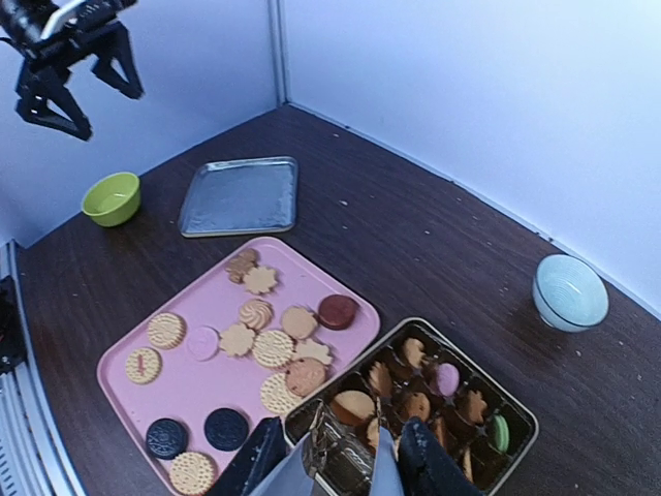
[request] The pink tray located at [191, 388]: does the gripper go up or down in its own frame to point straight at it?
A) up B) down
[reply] B
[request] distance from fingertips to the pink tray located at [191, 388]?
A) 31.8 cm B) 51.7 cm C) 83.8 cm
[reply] A
